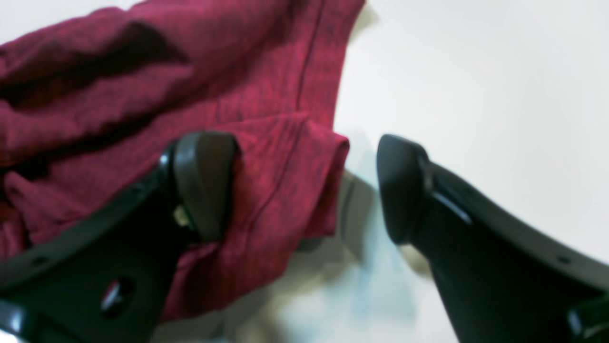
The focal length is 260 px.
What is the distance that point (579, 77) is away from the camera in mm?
104

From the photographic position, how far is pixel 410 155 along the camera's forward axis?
77 millimetres

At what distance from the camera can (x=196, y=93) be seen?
0.111 m

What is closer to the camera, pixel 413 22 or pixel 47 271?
pixel 47 271

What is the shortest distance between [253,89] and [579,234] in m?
0.139

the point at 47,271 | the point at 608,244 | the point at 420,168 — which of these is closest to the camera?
the point at 47,271

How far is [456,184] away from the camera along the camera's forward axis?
2.77 inches

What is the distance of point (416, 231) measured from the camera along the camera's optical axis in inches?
3.11

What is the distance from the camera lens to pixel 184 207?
0.076 metres

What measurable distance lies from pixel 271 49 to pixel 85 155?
92mm

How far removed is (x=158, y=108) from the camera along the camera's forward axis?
0.111 meters

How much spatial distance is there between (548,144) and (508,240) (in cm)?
7.9

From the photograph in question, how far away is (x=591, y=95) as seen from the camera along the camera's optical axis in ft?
0.336

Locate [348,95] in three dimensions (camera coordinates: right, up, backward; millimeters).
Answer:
(19, 34, -117)

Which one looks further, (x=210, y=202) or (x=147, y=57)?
(x=147, y=57)

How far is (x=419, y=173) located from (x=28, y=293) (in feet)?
0.284

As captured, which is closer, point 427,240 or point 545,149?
point 427,240

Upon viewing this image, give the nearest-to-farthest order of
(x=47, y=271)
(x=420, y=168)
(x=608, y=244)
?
(x=47, y=271) < (x=420, y=168) < (x=608, y=244)

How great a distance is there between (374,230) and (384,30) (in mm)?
90

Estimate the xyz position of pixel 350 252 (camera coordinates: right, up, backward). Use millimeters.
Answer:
(19, -33, -108)

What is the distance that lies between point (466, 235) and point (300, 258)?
66 millimetres

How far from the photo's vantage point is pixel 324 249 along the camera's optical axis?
10.9 cm

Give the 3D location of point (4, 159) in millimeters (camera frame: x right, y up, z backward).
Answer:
(-131, 5, -111)
